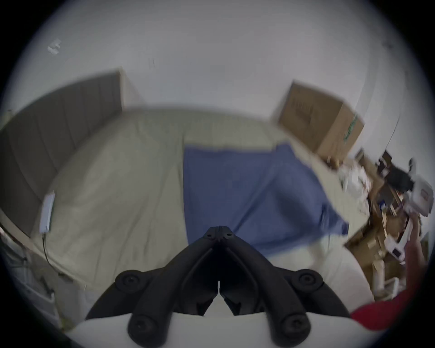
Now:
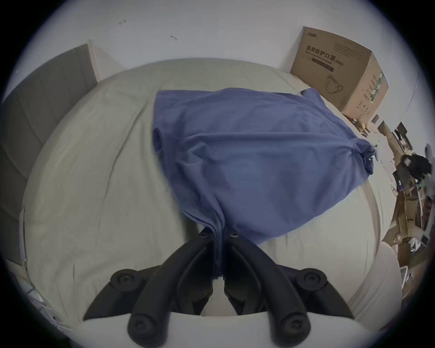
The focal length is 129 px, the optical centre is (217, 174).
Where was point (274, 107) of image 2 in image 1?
[250, 161]
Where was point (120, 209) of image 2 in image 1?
[174, 204]
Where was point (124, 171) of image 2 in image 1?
[174, 189]
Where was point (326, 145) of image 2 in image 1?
[278, 183]
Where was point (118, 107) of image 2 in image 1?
[158, 149]
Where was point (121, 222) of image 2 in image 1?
[174, 209]
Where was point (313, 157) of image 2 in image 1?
[266, 190]
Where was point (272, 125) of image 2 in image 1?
[245, 174]
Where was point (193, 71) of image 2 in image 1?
[203, 127]
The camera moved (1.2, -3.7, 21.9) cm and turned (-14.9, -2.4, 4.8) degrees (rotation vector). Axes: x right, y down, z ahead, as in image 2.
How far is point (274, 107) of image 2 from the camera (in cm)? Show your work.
Match in image 1: (250, 161)
Lens distortion: too large to triangulate
Depth ≈ 25.6 cm
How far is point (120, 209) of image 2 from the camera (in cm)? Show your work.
Match in image 1: (174, 204)
Lens distortion: too large to triangulate
Depth ≈ 11.5 cm
